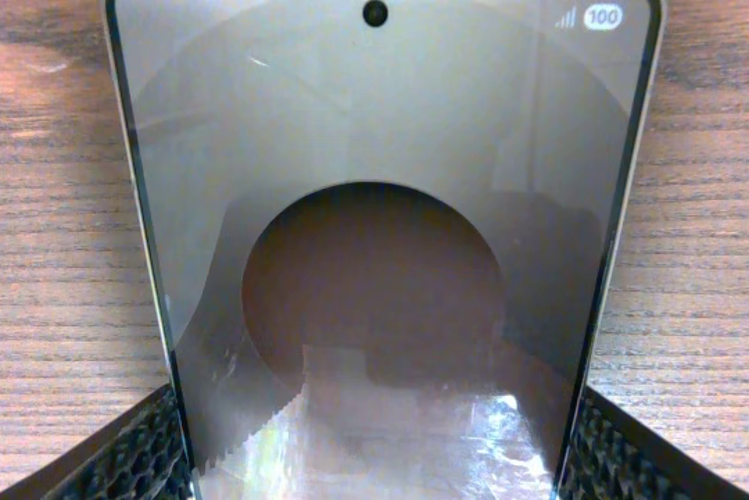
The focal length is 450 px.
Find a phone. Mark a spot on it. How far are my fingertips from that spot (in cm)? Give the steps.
Where the fingertips would meet: at (382, 410), depth ≈ 9.5 cm
Phone: at (382, 143), depth ≈ 7.4 cm
Forward = object depth - fingertip depth = 7.4 - 9.5 = -2.1 cm
Right of the fingertips ≈ 0.0 cm
Down from the fingertips ≈ -5.1 cm
Total distance = √(forward² + right² + down²) = √((-2.1)² + 0.0² + (-5.1)²) = 5.5 cm
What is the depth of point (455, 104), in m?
0.072
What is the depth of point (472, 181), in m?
0.077
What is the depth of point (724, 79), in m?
0.073
